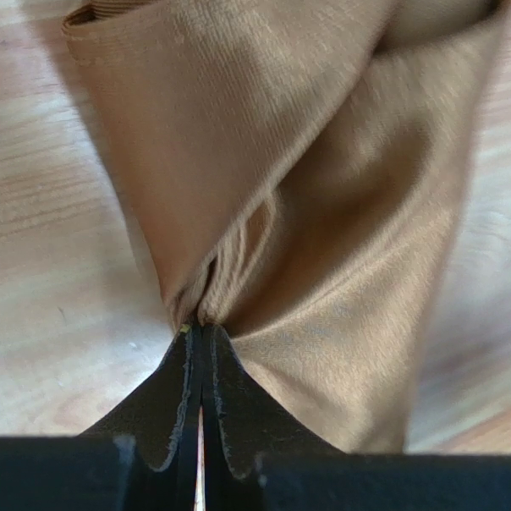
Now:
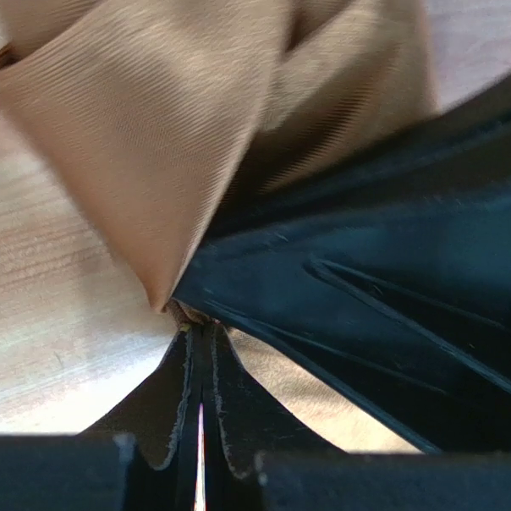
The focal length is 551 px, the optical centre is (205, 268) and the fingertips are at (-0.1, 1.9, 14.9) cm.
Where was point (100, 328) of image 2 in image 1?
[104, 285]
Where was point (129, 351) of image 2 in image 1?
[133, 311]
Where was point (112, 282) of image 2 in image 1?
[118, 237]
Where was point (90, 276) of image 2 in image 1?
[95, 228]
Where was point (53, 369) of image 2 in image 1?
[57, 323]
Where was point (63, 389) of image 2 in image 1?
[67, 345]
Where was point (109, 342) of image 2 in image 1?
[114, 298]
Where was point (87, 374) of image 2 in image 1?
[91, 330]
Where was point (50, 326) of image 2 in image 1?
[53, 279]
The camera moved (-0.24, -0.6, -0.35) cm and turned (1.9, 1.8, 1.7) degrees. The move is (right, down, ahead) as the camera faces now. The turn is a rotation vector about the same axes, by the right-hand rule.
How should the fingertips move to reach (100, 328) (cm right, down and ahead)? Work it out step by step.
Same point in image 1: (104, 285)
Lens distortion: small
With the camera's turn undone = (104, 285) rotated by (-1.9, -1.8, -1.7) degrees = (87, 307)
Parallax in y = 307 - 328 = -21 px
Pixels from centre = 307 - 268 = 39 px
Depth = (focal length * move down - pixels from centre * move ahead) / parallax = (551 * (-0.6) - 39 * (-0.35)) / (-21) = (-330.6 - (-13.65)) / (-21) = -316.95 / (-21) = 15.1 cm
Right of the camera = (x - centre x) * depth / focal length = (100 - 205) * 15.1 / 551 = -2.9 cm
Down from the camera = (y - centre y) * depth / focal length = (328 - 268) * 15.1 / 551 = 1.6 cm
Offset = (right, down, depth) - fingertips = (-2.9, 1.6, 15.1) - (-0.1, 1.9, 14.9) = (-2.8, -0.3, 0.2) cm
Between the fingers? maybe
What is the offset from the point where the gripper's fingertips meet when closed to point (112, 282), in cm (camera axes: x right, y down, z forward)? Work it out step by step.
Same point in image 1: (118, 237)
Lens distortion: small
With the camera's turn undone = (118, 237) rotated by (-1.9, -1.8, -1.7) degrees = (100, 258)
Parallax in y = 258 - 282 = -24 px
Pixels from centre = 258 - 268 = -10 px
Depth = (focal length * move down - pixels from centre * move ahead) / parallax = (551 * (-0.6) - (-10) * (-0.35)) / (-24) = (-330.6 - 3.5) / (-24) = -334.1 / (-24) = 13.9 cm
Right of the camera = (x - centre x) * depth / focal length = (112 - 205) * 13.9 / 551 = -2.3 cm
Down from the camera = (y - centre y) * depth / focal length = (282 - 268) * 13.9 / 551 = 0.4 cm
Offset = (right, down, depth) - fingertips = (-2.3, 0.4, 13.9) - (-0.1, 1.9, 14.9) = (-2.2, -1.5, -1.0) cm
Between the fingers? maybe
